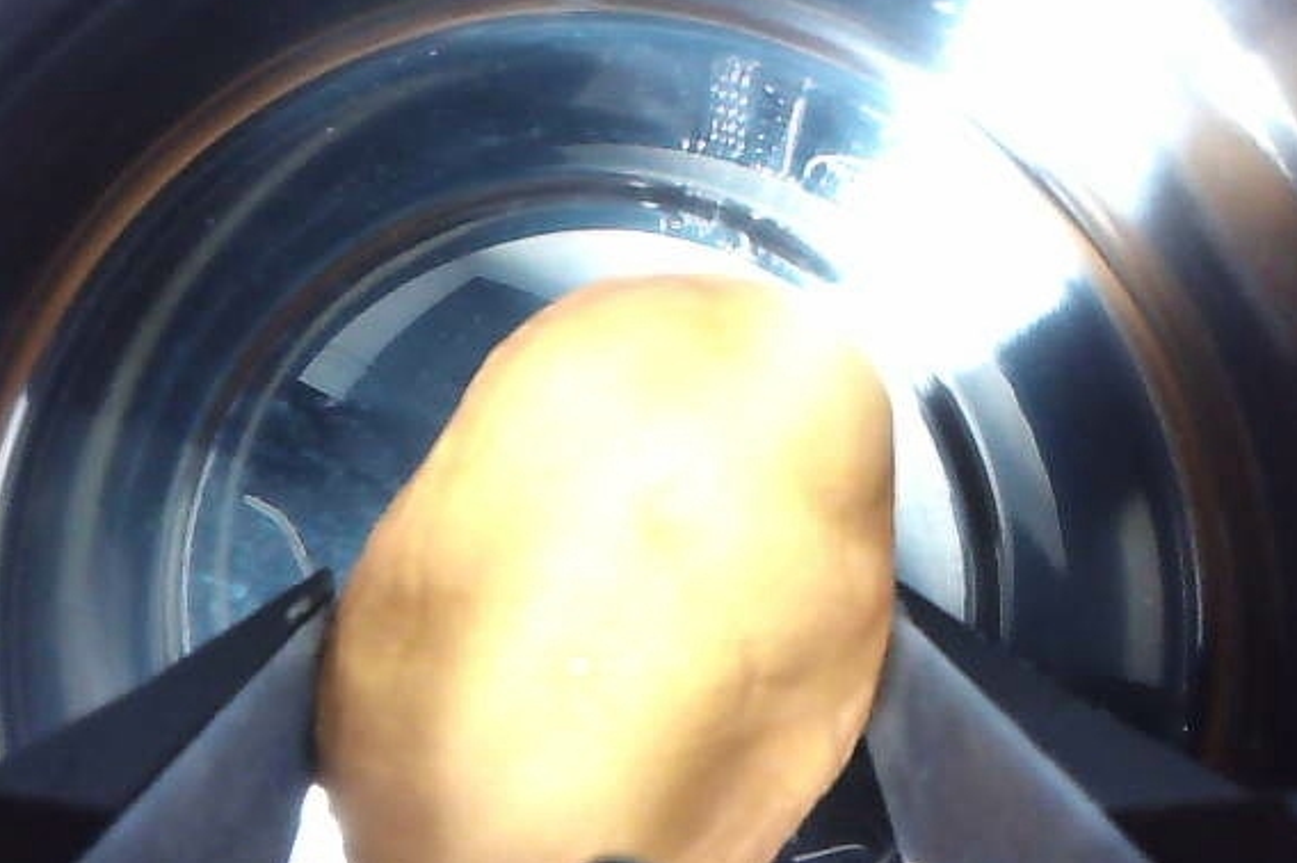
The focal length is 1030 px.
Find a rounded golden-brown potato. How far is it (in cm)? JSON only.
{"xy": [617, 631], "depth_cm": 9.1}
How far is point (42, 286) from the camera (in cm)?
14.0
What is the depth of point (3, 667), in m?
0.149
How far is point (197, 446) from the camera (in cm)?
17.1
